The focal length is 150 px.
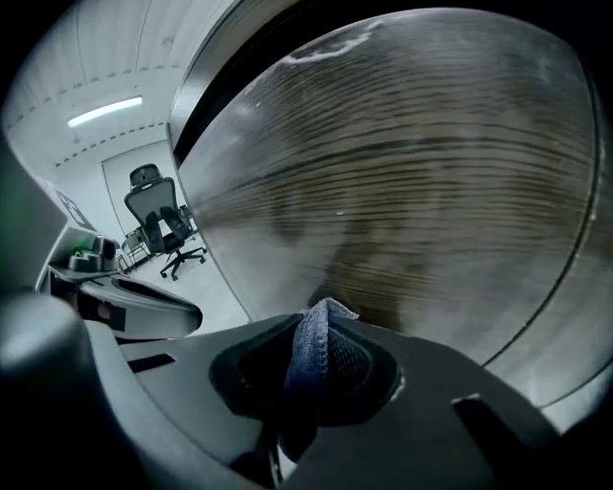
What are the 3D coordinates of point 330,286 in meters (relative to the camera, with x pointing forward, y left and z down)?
(0.103, -0.017, 0.030)

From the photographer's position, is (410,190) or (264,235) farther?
(264,235)

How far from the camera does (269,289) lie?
16.0 centimetres

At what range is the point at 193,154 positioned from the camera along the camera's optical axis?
0.400ft

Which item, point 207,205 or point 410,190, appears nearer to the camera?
point 410,190

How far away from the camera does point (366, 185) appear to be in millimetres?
59

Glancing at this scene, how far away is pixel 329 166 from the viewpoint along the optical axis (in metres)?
0.063

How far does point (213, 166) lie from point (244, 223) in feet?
0.200

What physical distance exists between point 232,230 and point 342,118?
0.138 m

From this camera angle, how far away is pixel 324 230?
83 mm

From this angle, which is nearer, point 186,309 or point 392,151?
point 392,151

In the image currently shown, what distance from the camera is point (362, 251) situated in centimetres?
7.6

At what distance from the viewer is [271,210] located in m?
0.098

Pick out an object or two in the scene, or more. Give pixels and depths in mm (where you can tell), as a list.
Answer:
- cabinet door (404, 190): 51 mm
- dark blue cloth (308, 357)
- office chair (156, 228)

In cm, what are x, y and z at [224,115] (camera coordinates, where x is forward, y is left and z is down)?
(7.8, 6.0, -9.4)

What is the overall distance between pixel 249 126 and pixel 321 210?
0.070 meters

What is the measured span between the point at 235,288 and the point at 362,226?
239mm

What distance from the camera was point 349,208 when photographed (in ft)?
0.225
